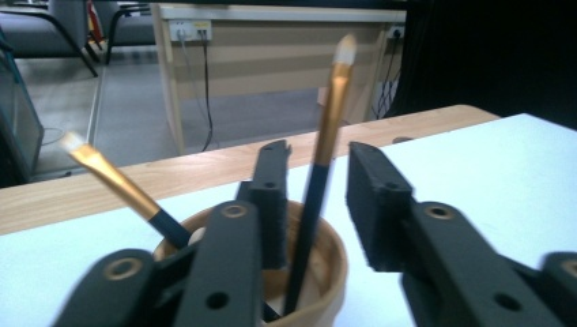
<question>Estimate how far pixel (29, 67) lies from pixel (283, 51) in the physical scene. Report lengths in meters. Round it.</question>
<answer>2.9</answer>
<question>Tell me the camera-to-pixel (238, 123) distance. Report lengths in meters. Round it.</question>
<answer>2.0</answer>
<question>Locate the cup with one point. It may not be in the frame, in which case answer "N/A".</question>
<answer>(327, 271)</answer>
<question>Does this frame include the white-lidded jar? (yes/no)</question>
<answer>no</answer>
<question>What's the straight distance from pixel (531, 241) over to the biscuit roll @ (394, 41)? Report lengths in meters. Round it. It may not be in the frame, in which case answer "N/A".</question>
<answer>N/A</answer>
